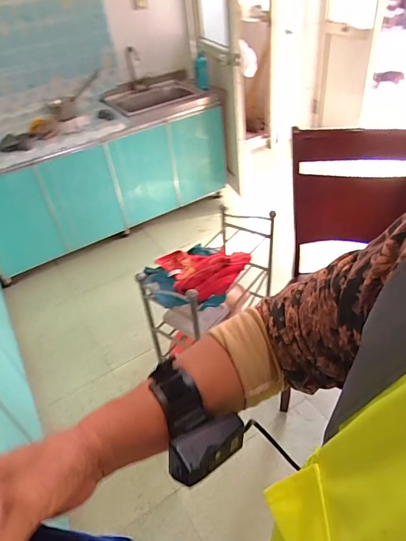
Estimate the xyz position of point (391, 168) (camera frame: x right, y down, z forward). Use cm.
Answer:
(60.6, -32.8, 120.3)

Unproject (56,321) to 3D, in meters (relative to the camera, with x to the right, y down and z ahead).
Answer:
(-0.847, 0.298, 2.177)

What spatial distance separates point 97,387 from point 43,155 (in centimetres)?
124.7

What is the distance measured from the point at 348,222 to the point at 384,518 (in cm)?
124.0

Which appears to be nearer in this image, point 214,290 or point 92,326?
point 214,290

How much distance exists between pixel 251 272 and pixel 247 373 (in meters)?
1.243

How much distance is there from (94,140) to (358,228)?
1607mm

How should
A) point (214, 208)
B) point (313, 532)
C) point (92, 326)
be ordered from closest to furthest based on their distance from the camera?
point (313, 532)
point (92, 326)
point (214, 208)

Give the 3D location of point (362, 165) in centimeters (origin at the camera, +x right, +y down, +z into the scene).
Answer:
(51.7, -34.1, 121.9)

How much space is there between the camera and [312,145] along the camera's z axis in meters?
1.201

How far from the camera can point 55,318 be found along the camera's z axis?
2.200m

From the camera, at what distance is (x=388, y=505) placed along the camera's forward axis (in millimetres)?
180

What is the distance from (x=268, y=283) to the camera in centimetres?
166.6

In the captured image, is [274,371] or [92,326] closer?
[274,371]

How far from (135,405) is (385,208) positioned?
1.207 meters

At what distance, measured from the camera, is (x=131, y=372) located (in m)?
1.761

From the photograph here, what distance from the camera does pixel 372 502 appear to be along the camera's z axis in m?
0.187

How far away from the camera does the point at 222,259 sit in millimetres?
1286

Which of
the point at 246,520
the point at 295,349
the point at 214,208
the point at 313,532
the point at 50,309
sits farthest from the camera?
the point at 214,208

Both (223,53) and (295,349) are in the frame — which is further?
(223,53)

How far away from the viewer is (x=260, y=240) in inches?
61.14

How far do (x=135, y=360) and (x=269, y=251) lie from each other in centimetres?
82.3

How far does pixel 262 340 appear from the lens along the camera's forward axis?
0.356 meters
